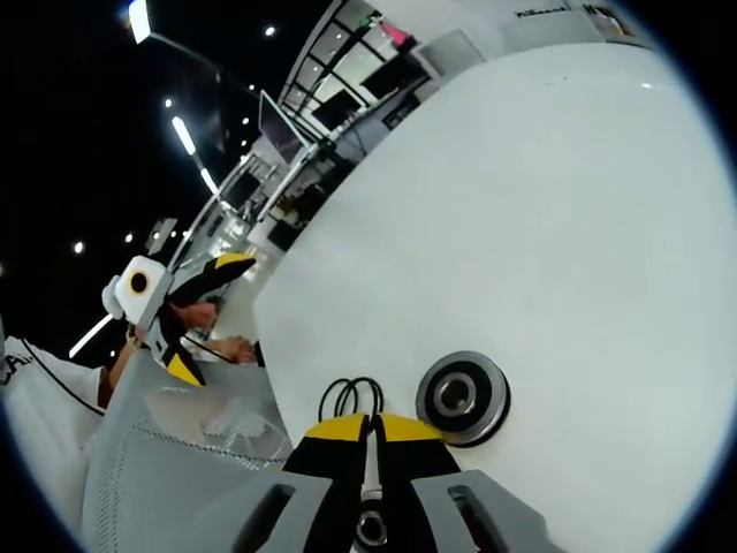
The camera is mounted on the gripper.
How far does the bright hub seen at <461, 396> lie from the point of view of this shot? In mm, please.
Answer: Approximately 89 millimeters.
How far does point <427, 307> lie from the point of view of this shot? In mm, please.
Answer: Approximately 157 millimeters.
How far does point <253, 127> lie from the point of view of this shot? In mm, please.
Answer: Approximately 3658 millimeters.
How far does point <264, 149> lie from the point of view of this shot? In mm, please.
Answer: Approximately 4242 millimeters.
